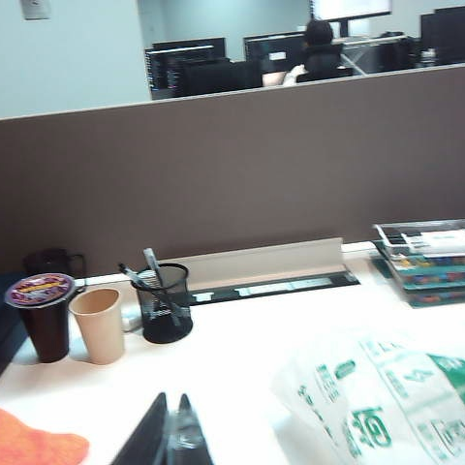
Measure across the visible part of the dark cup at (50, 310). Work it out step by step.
Actual size ≈ 11.2 cm
Edge pixels: (31, 276), (68, 341)
Size in pixels = √((68 - 31)² + (341 - 276)²) = 75 px
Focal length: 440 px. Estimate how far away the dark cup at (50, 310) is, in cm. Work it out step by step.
Depth = focal length × actual size / size in pixels = 440 × 11.2 / 75 = 65.7 cm
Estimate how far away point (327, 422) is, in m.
0.38
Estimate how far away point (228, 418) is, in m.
0.52
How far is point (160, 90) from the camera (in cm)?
403.0
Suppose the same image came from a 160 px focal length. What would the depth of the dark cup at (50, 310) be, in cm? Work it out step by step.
Depth = focal length × actual size / size in pixels = 160 × 11.2 / 75 = 23.9 cm
